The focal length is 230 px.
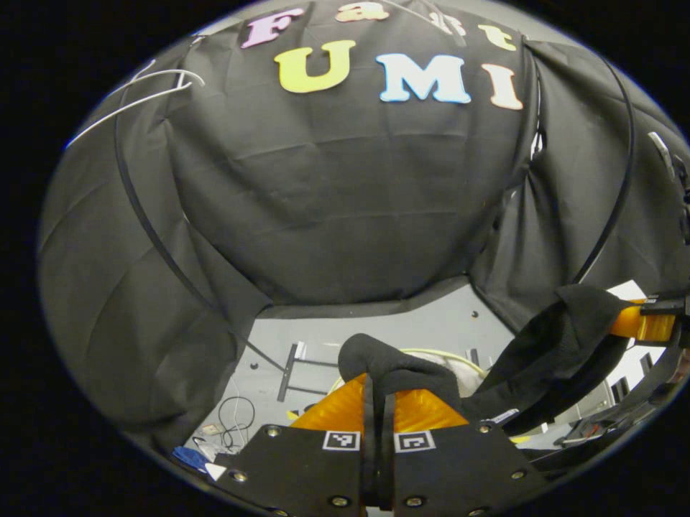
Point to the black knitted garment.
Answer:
(550, 345)

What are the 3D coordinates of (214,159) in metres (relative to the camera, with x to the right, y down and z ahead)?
(-0.551, -0.454, 0.743)

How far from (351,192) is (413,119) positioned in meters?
0.399

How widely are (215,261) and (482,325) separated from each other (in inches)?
54.06

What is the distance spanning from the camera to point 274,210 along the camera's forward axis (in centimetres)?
89.3

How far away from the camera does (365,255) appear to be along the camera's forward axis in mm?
1029

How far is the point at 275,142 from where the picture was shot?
72.7cm

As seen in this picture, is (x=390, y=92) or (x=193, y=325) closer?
(x=390, y=92)

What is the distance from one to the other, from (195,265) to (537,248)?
1.614 m

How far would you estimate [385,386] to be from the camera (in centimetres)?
11.1

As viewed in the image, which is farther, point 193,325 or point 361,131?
point 193,325

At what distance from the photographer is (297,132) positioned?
0.707 metres

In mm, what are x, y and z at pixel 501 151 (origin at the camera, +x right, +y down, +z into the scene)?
(630, -518, 690)

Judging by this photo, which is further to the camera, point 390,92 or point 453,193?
point 453,193

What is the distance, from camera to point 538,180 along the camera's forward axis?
70.9 centimetres

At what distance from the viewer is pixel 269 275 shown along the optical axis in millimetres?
1113

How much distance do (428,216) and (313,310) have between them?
2.654 ft

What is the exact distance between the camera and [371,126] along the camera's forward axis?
68.4 cm
